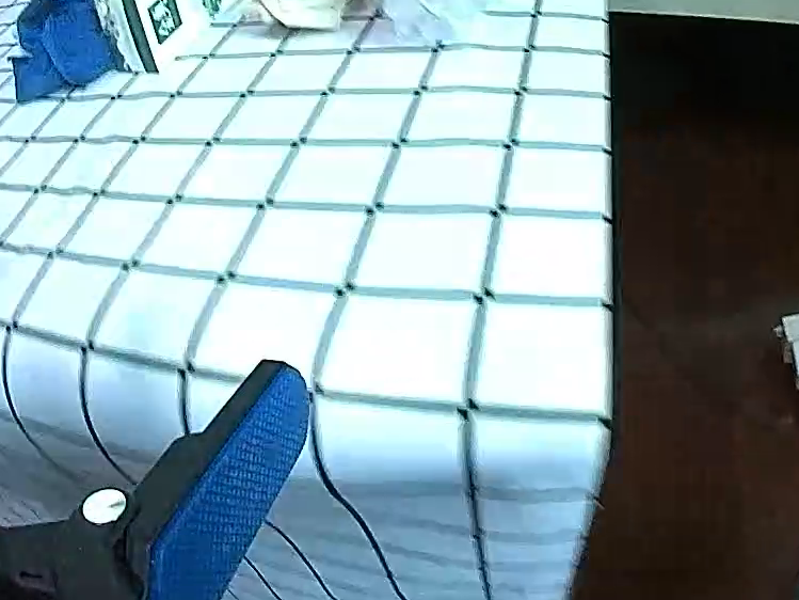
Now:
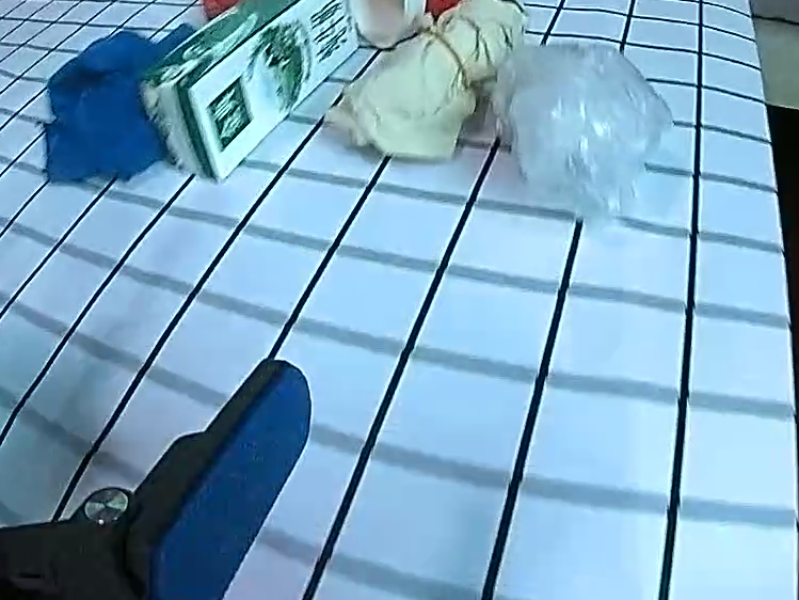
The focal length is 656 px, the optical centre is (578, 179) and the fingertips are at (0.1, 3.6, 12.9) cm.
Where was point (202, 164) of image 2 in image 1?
[144, 62]
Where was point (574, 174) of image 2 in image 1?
[421, 1]
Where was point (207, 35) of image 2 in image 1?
out of view
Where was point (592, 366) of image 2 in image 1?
[440, 133]
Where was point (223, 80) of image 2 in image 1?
out of view
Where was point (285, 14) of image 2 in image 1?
out of view
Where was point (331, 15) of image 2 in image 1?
out of view
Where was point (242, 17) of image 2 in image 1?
out of view
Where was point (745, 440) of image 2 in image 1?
[559, 165]
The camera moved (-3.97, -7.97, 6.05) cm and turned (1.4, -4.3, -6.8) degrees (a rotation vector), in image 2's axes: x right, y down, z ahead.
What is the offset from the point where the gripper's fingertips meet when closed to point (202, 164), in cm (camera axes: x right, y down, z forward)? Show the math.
Match in image 1: (144, 62)
Lens distortion: too large to triangulate
Estimated depth ~ 26.5 cm
Right of the camera ~ -17.2 cm
Down from the camera ~ -0.7 cm
Offset = (right, down, depth) - fingertips = (-17.2, -0.7, 26.5) - (0.1, 3.6, 12.9) = (-17.3, -4.3, 13.6) cm
Between the fingers? no
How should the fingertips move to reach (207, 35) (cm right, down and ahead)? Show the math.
Match in image 1: out of view, so can't triangulate
Estimated depth ~ 27.0 cm
Right of the camera ~ -17.6 cm
Down from the camera ~ -6.8 cm
Offset = (right, down, depth) - fingertips = (-17.6, -6.8, 27.0) - (0.1, 3.6, 12.9) = (-17.7, -10.4, 14.1) cm
Between the fingers? no
